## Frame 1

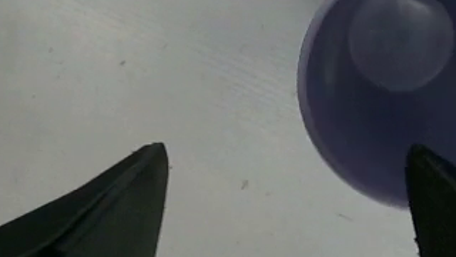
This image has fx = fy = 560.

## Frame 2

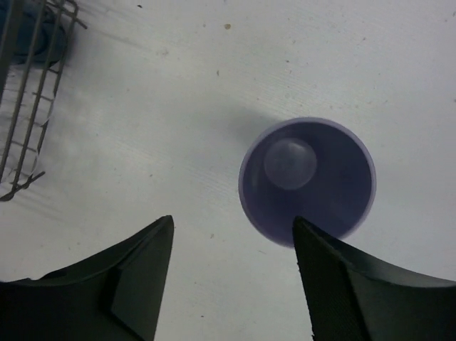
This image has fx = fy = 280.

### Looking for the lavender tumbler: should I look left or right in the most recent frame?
right

